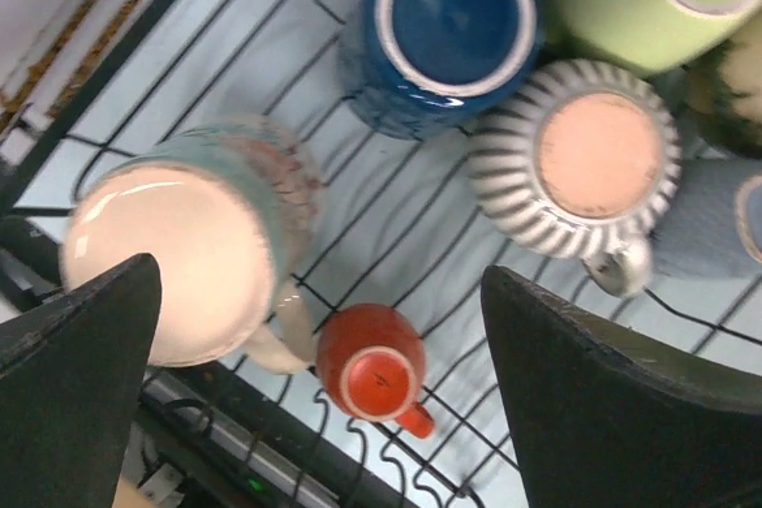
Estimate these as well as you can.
Q: What's the minimum gripper opening that fits around the small orange-red cup at (371,365)?
A: 0.056 m
Q: Camera distance of the grey-blue cup at (752,222)?
A: 0.245 m
Q: In three-dimensional space, how far apart are the small orange-red cup at (371,365) and the grey-blue cup at (752,222)?
A: 0.185 m
Q: Find the depth of the small orange-red cup at (371,365).
A: 0.284 m
